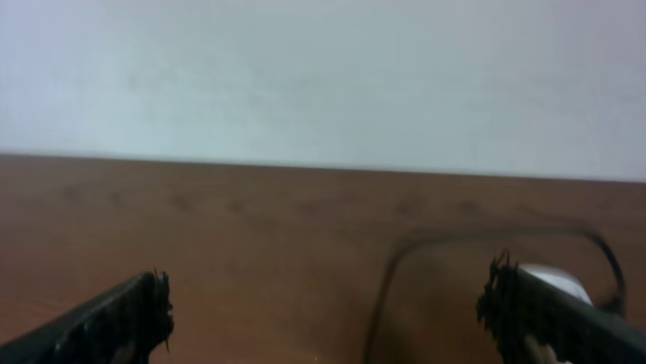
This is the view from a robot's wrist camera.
<question>Answer this for the image: the surface at (138, 164) closer to the camera than the surface at (104, 62)?</question>
<answer>No</answer>
<question>How far does the surface at (266, 172) lie from the point of view of this shot?</question>
<answer>Somewhere near 565 mm.</answer>
<question>Work out which of the surface at (106, 317) and the surface at (178, 243) is closer to the camera.</question>
<answer>The closer one is the surface at (106, 317).</answer>
<question>How long would a straight line from the surface at (178, 243) to the surface at (104, 62) be?</question>
<answer>Somewhere around 298 mm.</answer>
<question>depth of the surface at (590, 126)</question>
<answer>Somewhere near 461 mm.</answer>
<question>How far is the surface at (235, 261) from me, looking through this camera?</question>
<answer>About 415 mm.</answer>
<question>how far is it the surface at (266, 172) to the surface at (138, 164)</question>
<answer>roughly 254 mm</answer>
